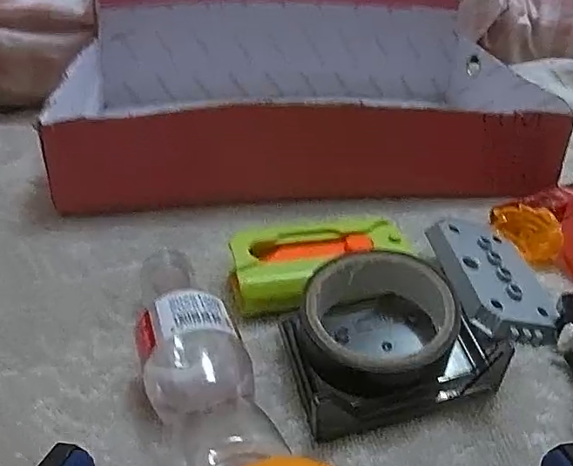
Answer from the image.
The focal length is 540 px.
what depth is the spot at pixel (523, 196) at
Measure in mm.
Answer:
about 282 mm
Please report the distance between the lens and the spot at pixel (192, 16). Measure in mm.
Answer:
about 356 mm
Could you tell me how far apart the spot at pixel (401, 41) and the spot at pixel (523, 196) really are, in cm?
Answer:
about 17.2 cm
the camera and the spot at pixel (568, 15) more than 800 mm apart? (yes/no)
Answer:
no
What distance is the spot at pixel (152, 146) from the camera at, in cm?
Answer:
about 23.5 cm
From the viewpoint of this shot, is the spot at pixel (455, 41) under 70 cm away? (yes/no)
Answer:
yes
